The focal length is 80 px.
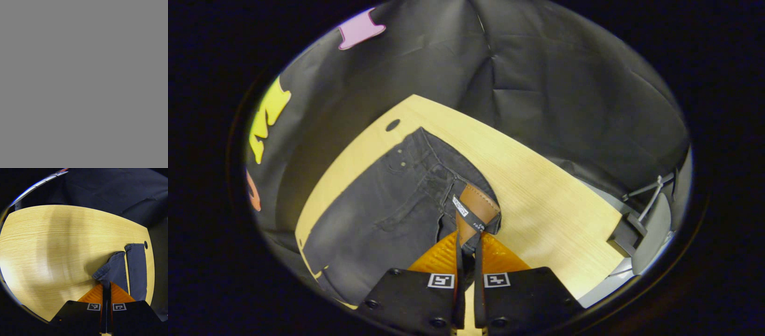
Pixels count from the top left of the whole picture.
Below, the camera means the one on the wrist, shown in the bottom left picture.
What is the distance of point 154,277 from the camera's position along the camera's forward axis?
33.8 cm

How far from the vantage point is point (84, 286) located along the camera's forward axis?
157mm

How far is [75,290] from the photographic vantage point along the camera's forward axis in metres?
0.148

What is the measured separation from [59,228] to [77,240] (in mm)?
51

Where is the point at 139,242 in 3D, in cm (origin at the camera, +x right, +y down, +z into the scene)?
(25.4, -5.5, 27.4)

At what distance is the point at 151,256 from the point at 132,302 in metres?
0.467

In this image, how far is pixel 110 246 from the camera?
7.87 inches

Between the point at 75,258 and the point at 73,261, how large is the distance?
10 mm

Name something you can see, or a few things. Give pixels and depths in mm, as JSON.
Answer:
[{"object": "light wooden table", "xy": [53, 243], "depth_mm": 146}]

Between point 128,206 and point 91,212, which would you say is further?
point 128,206

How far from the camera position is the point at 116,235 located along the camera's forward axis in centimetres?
21.3

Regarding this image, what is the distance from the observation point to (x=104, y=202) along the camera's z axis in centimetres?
45.5

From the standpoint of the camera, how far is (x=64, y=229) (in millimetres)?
156

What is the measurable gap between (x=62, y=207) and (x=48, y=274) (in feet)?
0.569

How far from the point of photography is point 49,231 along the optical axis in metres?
0.143

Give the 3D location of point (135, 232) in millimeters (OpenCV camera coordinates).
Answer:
(223, -107, 266)

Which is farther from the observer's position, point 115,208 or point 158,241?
point 115,208

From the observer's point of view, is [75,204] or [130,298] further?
[75,204]
